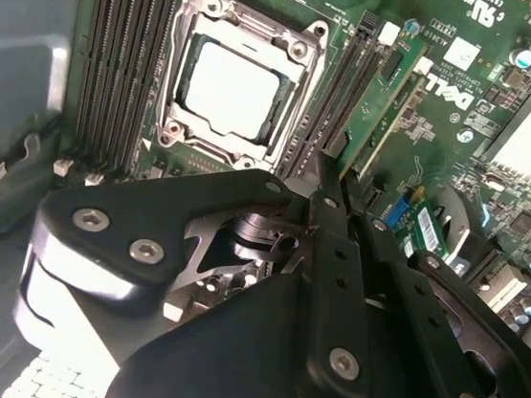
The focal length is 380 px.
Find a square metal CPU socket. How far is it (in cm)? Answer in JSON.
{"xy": [247, 72], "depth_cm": 19.4}
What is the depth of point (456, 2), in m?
0.173
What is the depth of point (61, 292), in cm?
7.1
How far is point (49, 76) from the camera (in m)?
0.208
